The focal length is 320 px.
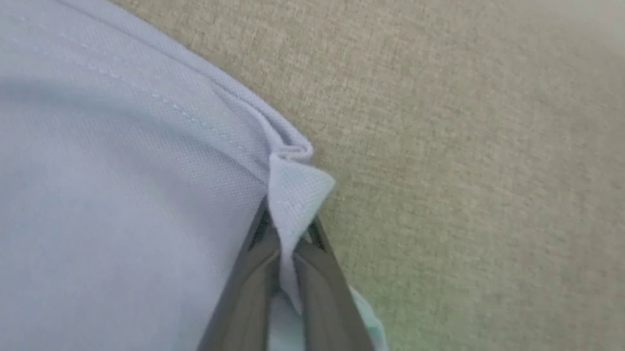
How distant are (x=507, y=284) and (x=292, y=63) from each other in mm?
114

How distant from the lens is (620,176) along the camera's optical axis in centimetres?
15.5

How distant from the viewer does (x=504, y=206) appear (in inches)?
5.02

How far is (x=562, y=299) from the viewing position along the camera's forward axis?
133 mm

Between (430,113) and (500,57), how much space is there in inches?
1.86

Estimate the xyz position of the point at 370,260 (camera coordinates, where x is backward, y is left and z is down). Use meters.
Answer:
(-0.107, -0.018, 0.028)

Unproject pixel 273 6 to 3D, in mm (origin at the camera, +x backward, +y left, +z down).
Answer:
(-114, 14, -63)

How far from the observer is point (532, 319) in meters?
0.127

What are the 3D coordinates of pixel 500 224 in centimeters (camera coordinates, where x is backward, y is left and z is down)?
(-12.6, -7.1, 1.8)

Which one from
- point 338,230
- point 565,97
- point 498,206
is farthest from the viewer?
point 565,97

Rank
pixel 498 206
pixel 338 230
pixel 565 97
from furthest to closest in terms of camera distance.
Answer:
pixel 565 97 > pixel 498 206 > pixel 338 230

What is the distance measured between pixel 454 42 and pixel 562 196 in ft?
0.257

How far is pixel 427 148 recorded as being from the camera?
0.119 m

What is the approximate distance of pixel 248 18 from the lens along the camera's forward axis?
0.364 ft

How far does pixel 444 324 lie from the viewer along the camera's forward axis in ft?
0.372

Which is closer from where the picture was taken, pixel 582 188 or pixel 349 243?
pixel 349 243

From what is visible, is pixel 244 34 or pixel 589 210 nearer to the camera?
pixel 244 34

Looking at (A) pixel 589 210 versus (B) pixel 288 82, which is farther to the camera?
(A) pixel 589 210

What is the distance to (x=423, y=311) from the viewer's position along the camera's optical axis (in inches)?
4.38

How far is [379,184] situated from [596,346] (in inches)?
4.74

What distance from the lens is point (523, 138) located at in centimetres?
13.6

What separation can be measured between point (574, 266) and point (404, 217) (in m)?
0.084
